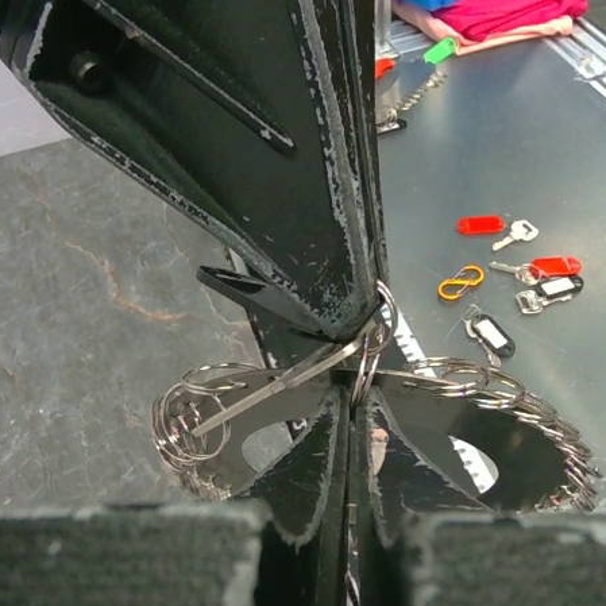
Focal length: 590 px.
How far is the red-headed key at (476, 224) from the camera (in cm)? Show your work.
Physical span ~ 5.0 cm
Edge pixels: (456, 224), (505, 224)
Span in the image = 505 - 456 = 49 px
Distance from the camera = focal length * physical span / span in the image = 590 * 5.0 / 49 = 60.2 cm
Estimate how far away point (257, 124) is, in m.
0.107
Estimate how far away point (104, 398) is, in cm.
50.4
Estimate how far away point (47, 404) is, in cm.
50.3
